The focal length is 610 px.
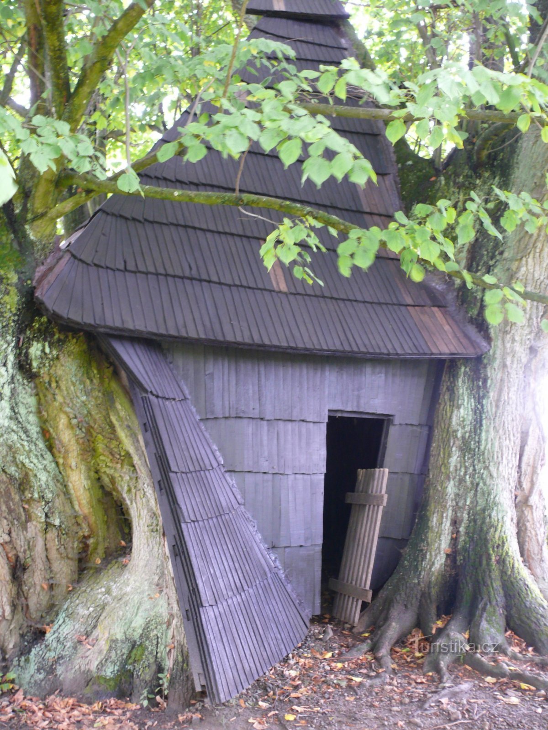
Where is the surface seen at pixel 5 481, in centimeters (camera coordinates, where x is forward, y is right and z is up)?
(425, -187, -81)

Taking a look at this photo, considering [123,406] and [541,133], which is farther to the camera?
[123,406]

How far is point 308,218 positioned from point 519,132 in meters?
2.59

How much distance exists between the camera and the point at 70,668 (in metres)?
4.16

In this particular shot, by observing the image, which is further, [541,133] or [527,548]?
[527,548]

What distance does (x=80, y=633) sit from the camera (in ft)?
14.1

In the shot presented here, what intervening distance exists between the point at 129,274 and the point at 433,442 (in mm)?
3049

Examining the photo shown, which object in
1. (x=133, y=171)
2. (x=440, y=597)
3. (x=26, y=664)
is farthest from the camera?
(x=440, y=597)

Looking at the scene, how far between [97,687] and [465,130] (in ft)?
18.5

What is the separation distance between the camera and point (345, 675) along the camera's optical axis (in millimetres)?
4543

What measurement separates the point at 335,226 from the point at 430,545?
289 cm

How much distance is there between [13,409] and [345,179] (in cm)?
372

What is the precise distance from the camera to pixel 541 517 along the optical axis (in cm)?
537

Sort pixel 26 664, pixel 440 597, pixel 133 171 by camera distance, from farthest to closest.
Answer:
pixel 440 597 → pixel 26 664 → pixel 133 171

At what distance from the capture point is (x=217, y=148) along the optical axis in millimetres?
3496

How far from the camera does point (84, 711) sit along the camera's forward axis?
12.8 ft

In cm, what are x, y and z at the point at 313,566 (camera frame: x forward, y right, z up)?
(512, 33, -170)

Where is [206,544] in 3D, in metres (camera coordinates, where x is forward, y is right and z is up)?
(4.05, -0.45, -1.19)

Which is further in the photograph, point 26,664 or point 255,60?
point 255,60

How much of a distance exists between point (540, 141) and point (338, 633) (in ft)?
15.1

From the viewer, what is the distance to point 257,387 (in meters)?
4.91

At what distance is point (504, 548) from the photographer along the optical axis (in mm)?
5043

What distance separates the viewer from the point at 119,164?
7.99 m
